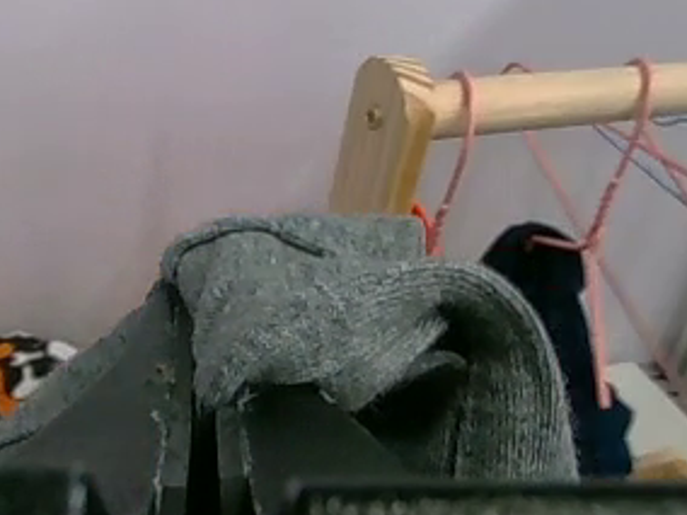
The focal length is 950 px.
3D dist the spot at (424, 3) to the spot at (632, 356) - 60.5 cm
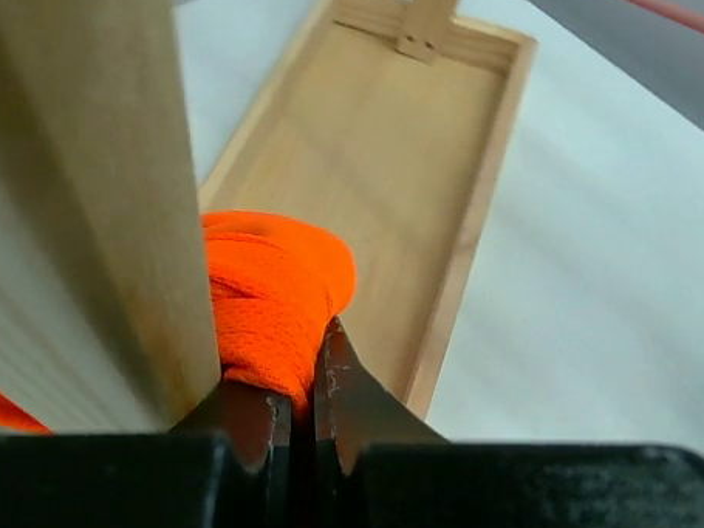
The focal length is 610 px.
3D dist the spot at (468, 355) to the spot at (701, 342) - 20.8 cm
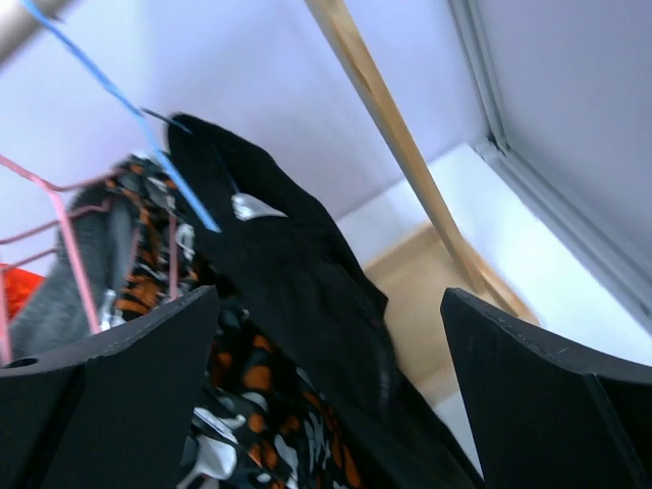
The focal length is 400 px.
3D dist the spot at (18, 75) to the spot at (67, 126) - 8.2 cm
